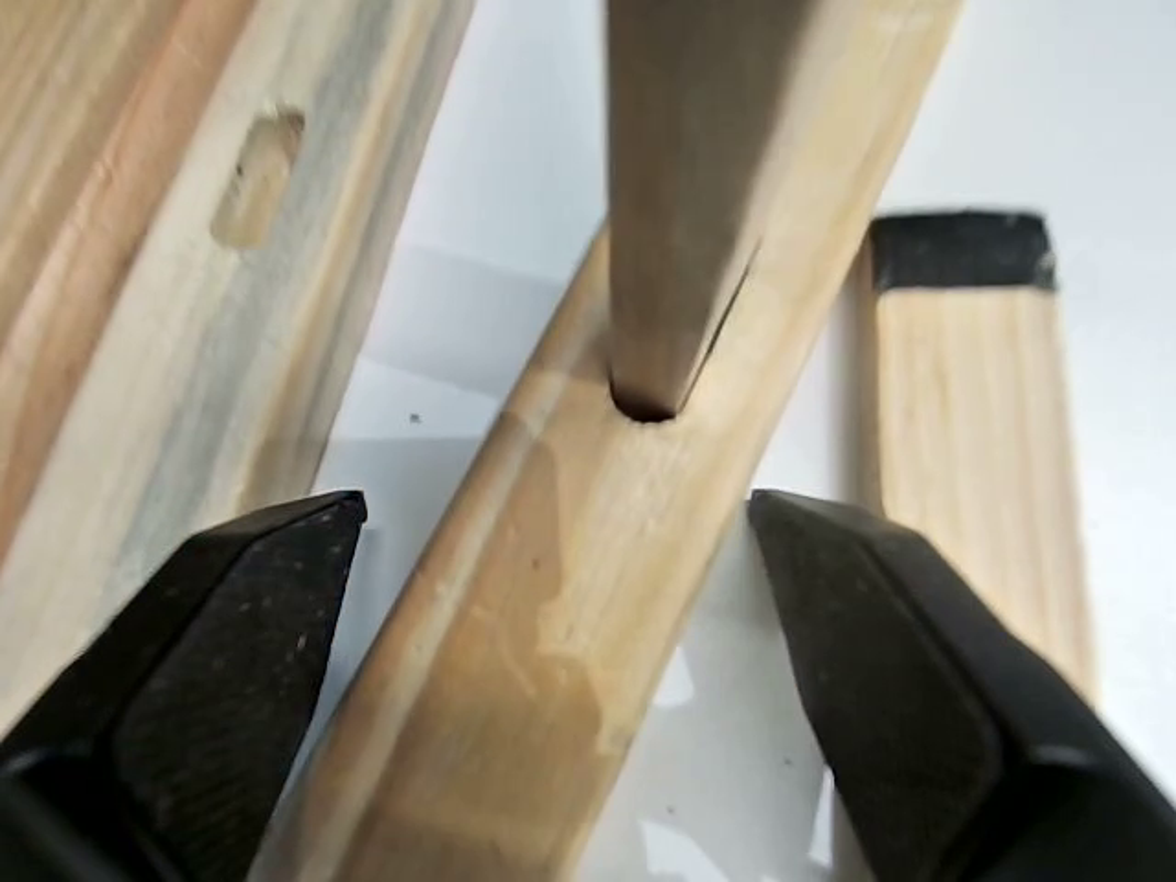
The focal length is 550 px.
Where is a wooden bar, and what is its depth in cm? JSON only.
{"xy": [467, 761], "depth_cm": 7.9}
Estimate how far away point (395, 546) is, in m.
0.115
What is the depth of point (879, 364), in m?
0.099
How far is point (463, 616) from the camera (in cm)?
8.4
